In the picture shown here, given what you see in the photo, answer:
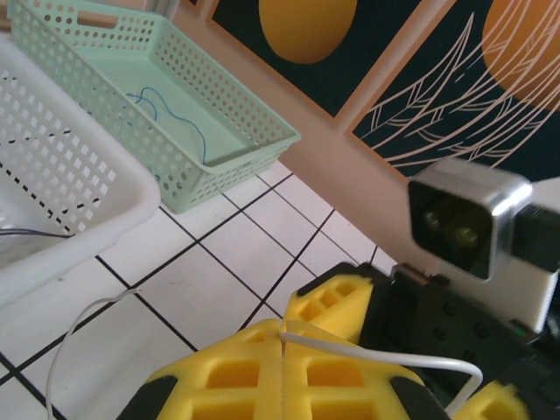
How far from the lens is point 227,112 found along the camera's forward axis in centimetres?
60.2

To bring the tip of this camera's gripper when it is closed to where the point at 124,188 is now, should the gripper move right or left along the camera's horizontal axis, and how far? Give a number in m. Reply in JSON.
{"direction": "left", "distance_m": 0.118}

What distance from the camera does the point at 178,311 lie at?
1.051ft

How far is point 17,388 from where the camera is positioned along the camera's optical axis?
22.1 centimetres

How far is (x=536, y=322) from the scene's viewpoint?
143 mm

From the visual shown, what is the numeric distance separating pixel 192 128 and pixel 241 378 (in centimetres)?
52.3

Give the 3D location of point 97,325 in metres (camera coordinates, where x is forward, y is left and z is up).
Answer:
(0.273, 0.144, -0.091)

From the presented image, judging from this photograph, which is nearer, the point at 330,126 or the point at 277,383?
the point at 277,383

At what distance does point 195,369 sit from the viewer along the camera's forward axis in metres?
0.066

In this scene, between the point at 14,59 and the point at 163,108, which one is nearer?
the point at 14,59

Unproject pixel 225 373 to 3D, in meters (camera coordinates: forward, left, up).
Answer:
(0.072, 0.011, -0.034)

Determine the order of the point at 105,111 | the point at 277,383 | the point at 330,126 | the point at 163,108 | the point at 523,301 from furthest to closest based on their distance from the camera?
the point at 330,126 > the point at 163,108 > the point at 105,111 > the point at 523,301 > the point at 277,383

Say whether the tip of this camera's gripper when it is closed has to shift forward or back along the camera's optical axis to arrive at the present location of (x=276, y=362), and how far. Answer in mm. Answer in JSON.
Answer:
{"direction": "back", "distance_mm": 25}

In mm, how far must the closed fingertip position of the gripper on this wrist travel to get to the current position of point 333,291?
85

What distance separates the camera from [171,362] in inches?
11.19

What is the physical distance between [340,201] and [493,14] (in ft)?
1.229

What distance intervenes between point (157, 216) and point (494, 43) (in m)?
0.528

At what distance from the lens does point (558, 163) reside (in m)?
0.518

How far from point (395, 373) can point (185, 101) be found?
60.4 cm

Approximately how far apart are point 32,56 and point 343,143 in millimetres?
481

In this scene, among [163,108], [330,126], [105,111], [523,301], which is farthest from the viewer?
[330,126]

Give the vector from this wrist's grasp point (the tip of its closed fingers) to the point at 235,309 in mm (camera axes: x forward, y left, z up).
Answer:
(265, 45, -67)

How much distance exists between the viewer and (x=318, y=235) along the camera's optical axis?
0.540m

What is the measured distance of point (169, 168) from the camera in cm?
37.8

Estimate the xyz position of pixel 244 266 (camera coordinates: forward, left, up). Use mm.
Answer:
(407, 40, -64)

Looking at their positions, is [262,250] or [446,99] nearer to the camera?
[262,250]

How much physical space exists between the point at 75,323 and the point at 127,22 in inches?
19.31
